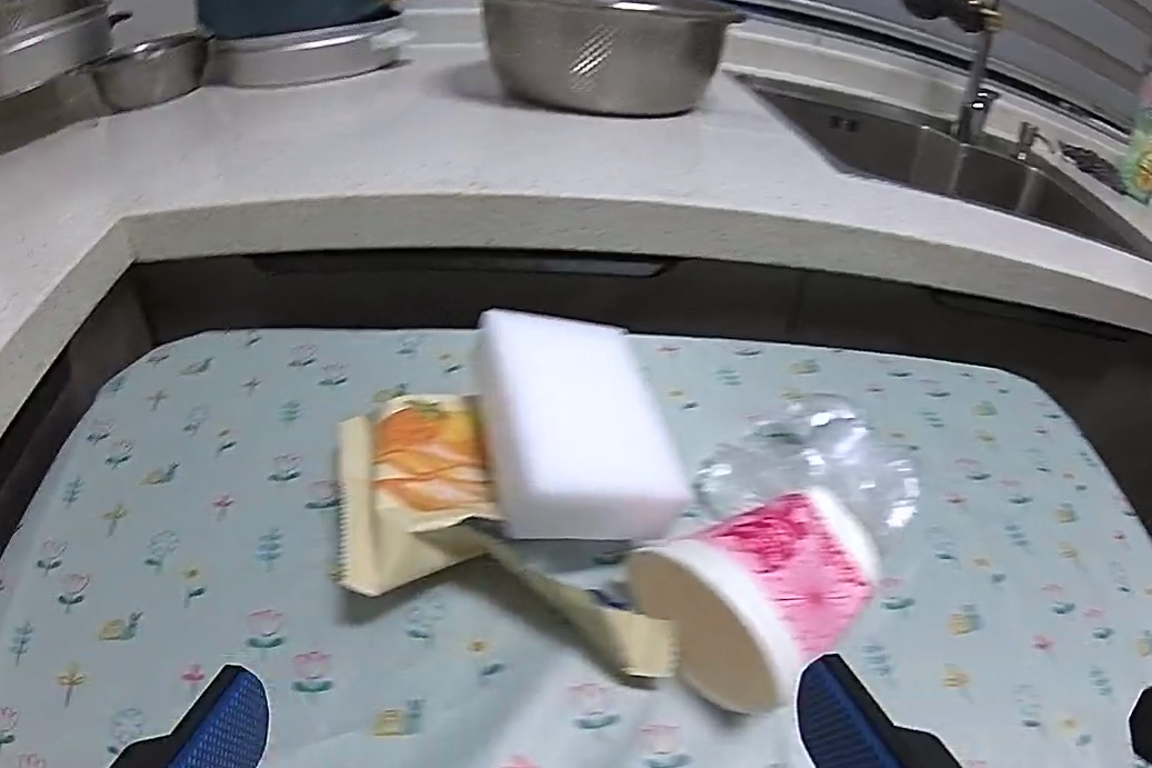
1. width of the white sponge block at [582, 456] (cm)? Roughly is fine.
7 cm.
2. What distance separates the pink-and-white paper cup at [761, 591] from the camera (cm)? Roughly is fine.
22 cm.
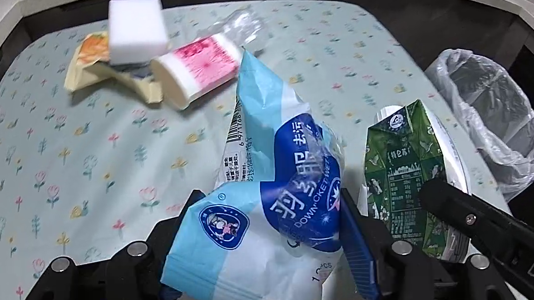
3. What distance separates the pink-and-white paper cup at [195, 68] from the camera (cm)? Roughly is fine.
26 cm.
